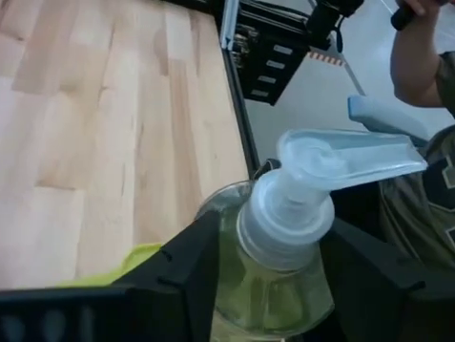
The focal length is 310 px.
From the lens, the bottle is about 102 millimetres away.
